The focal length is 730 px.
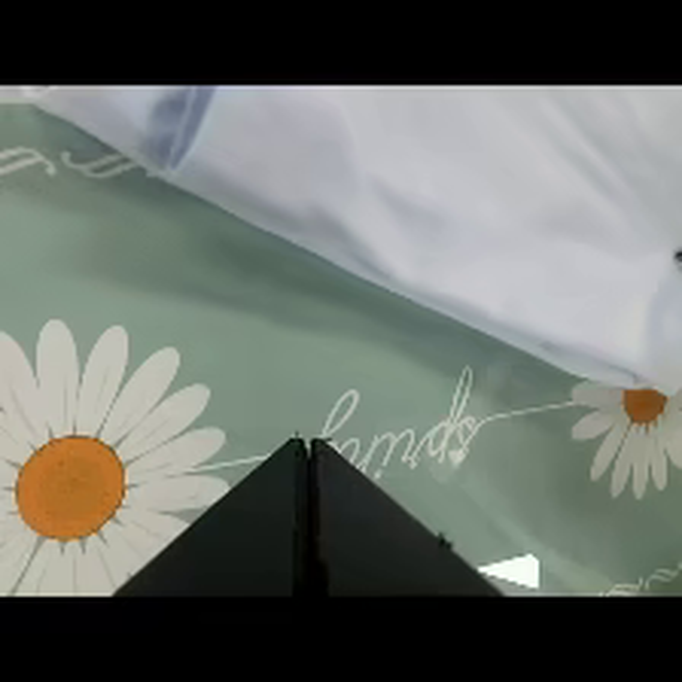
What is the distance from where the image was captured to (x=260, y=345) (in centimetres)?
29.1

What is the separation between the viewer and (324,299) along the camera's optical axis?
302mm

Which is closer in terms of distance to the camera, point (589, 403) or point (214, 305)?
point (214, 305)

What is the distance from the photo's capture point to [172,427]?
0.28m

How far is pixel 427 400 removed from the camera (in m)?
0.33

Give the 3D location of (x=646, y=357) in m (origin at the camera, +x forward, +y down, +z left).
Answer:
(0.382, 0.003, -0.172)

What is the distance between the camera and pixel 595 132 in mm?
355

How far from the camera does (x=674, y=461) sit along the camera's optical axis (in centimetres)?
42.7

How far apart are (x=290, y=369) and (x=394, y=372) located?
5.1 cm

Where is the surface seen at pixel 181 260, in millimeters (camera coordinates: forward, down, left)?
(271, -34, 51)

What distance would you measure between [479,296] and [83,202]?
17.4 centimetres

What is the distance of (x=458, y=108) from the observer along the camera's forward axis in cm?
31.7

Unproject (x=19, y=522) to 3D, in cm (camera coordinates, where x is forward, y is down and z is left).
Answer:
(25.1, 5.8, 10.2)

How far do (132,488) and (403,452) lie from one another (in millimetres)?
122

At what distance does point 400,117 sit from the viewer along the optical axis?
0.30 m

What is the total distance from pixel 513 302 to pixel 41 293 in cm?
20.5

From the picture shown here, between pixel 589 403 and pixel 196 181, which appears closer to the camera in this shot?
pixel 196 181

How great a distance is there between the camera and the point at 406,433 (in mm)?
330

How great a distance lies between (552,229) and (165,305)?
7.49 inches

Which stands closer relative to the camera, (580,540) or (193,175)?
(193,175)

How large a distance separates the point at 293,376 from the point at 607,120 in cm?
20.4
